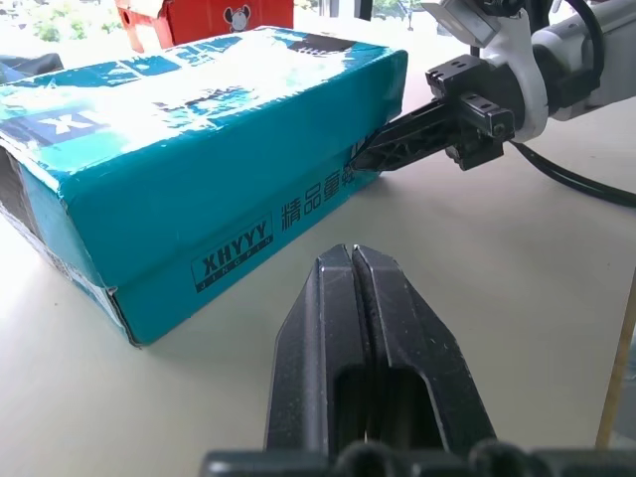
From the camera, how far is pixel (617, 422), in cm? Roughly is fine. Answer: ~16 centimetres
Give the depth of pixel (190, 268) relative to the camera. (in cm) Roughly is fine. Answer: ~18 centimetres
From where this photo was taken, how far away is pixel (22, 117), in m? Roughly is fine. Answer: ~0.17 metres
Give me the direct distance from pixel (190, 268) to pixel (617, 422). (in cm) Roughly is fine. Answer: ~19 centimetres
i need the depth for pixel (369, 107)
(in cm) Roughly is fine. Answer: ~24 centimetres
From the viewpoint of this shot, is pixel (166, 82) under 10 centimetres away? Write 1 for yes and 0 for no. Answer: 0
